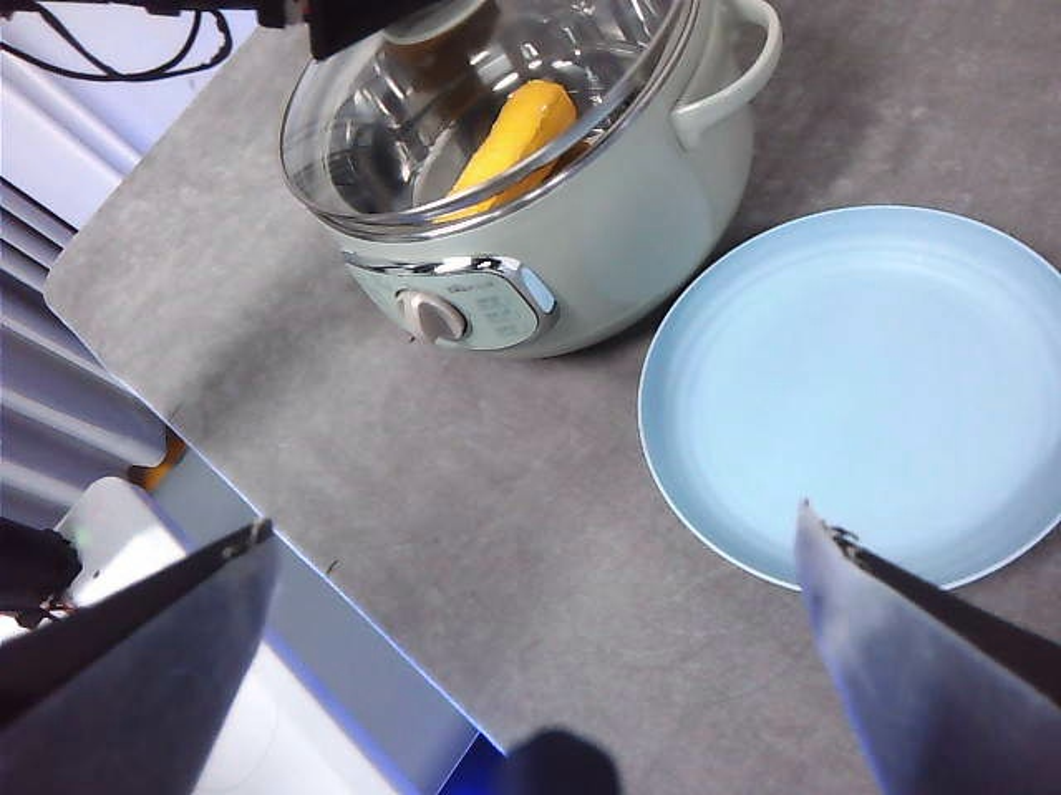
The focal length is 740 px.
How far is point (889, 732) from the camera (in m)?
0.10
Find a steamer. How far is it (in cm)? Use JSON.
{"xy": [612, 214], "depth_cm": 34.9}
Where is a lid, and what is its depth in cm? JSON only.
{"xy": [380, 131], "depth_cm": 46.8}
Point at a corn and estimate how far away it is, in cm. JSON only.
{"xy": [514, 131], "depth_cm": 42.7}
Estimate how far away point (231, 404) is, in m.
0.55
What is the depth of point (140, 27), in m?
1.26
